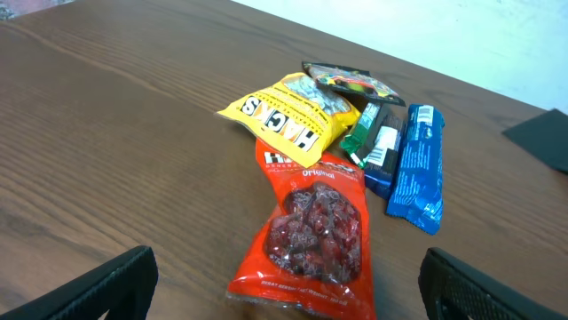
Given the gripper's current pointing direction, how far ahead of the fingertips is the puffy yellow bag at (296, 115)? Measure in cm. Answer: 20.9cm
So is the puffy yellow bag left of the fingers, or right of them? Answer: right
would 8cm of forward travel leave the gripper short of the blue-edged packet at (417, 201)
(Y/N) Answer: Y
Left or right of the claw is the blue-edged packet at (417, 201)? Answer: right
